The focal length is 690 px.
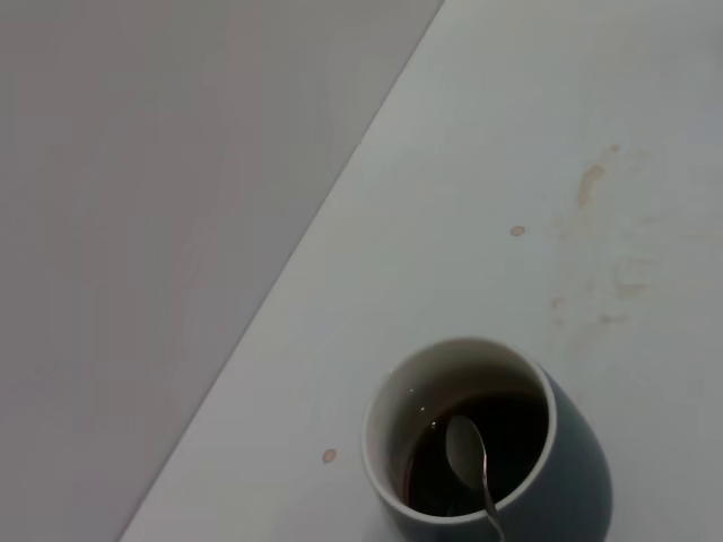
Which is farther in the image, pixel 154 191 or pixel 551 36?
pixel 551 36

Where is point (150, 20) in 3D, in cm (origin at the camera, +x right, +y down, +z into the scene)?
(-11.6, -14.4, 39.6)

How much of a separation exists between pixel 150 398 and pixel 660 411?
0.963 feet

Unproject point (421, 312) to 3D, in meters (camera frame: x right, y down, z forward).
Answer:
(0.042, 0.024, 0.425)

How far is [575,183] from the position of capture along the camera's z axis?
42.7 centimetres

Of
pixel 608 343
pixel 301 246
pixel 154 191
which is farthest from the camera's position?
pixel 301 246

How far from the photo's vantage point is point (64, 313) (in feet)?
1.237

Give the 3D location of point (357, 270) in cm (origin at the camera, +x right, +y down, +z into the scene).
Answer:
(0.2, -0.2, 48.0)

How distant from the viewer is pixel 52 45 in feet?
1.146

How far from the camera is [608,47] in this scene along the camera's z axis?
494 millimetres

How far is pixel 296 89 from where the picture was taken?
0.505m

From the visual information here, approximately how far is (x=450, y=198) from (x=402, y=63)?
0.187 metres

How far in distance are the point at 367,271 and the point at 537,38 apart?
0.234 meters

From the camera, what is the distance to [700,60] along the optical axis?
444 mm

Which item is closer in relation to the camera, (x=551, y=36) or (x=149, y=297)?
(x=149, y=297)

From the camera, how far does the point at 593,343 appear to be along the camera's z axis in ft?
1.161

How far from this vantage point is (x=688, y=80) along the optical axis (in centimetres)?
43.8

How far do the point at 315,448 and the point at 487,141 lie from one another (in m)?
0.245

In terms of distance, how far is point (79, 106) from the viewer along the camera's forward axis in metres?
0.367

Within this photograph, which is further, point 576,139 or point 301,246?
point 301,246

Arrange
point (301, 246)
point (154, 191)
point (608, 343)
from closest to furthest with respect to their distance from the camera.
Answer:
1. point (608, 343)
2. point (154, 191)
3. point (301, 246)

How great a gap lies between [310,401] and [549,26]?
34.5 centimetres

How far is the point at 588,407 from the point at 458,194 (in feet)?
0.614
